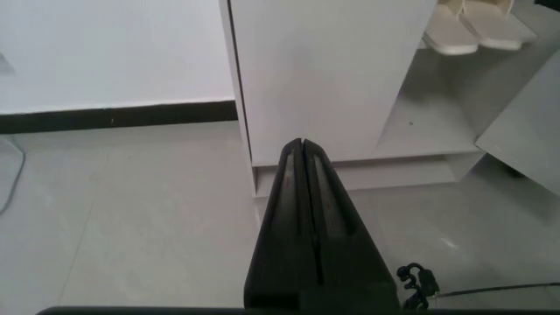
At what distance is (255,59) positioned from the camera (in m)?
0.328

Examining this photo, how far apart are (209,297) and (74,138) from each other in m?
0.504

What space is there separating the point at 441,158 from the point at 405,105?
0.525 ft

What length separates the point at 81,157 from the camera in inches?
25.61

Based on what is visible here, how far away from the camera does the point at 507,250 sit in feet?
1.739

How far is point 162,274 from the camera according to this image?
505mm

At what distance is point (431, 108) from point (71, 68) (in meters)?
0.721

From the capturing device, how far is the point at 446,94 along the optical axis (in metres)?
0.574

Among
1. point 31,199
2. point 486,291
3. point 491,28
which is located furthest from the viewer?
point 31,199

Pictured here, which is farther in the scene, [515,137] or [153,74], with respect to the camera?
[153,74]

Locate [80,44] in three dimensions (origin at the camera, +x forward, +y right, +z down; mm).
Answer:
(538, -370, -221)

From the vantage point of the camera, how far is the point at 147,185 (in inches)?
23.92

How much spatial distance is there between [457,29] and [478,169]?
387mm

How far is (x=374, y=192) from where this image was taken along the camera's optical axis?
60.2 cm

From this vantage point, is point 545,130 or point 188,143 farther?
point 188,143

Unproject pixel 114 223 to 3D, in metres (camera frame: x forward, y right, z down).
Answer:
(0.560, -0.317, 0.122)

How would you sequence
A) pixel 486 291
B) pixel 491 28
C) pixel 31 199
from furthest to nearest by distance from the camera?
pixel 31 199 → pixel 486 291 → pixel 491 28

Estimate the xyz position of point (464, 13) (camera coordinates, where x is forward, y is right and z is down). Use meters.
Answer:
(0.404, 0.269, -0.211)

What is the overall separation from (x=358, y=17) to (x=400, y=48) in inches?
2.76

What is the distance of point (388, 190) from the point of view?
60.7 cm

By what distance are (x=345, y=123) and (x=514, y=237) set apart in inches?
16.84

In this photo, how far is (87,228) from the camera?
55.4 centimetres

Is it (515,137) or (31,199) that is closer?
(515,137)
